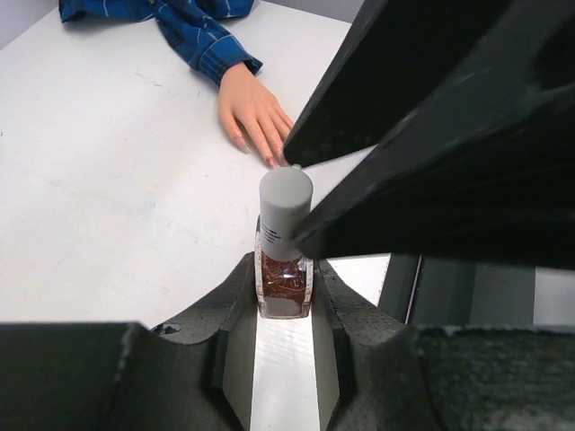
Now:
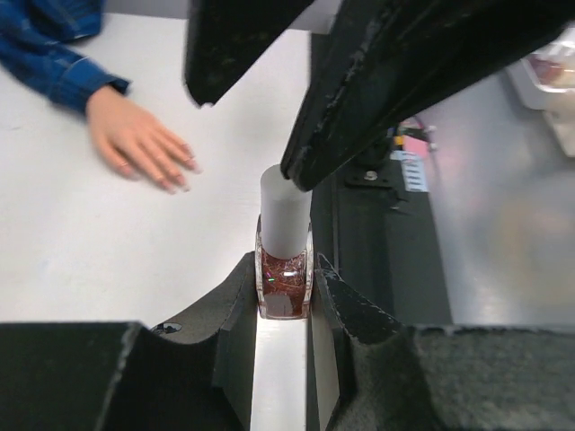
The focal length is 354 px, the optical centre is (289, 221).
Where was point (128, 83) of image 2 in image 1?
[261, 64]
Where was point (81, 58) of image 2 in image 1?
[226, 35]
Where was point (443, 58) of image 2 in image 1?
moved
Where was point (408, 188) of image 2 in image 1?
hidden
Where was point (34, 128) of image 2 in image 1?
[173, 88]
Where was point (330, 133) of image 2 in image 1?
moved
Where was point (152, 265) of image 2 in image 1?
[241, 232]
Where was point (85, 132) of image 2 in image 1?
[215, 100]
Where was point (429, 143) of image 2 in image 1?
hidden
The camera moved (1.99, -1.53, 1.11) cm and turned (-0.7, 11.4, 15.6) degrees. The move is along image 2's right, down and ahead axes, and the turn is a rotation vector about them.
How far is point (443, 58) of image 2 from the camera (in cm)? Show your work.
Match in image 1: it moved, so can't triangulate
Estimated depth ≈ 8.8 cm
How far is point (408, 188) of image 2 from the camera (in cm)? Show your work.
Match in image 1: hidden, so can't triangulate
Estimated depth ≈ 48.2 cm
